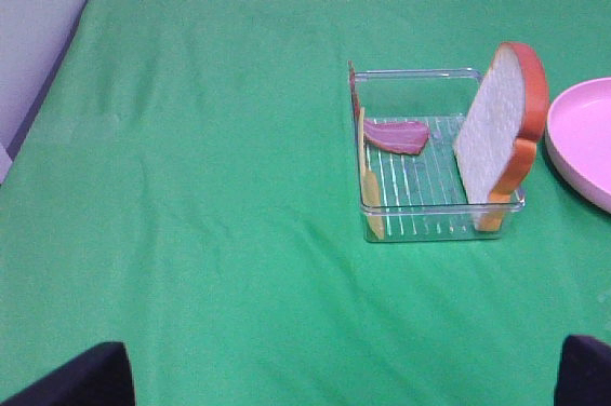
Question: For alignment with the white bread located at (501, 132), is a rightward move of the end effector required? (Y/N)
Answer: Y

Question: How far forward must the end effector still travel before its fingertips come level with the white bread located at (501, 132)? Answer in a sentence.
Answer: The approach depth from the fingertips to the white bread located at (501, 132) is about 31.8 centimetres.

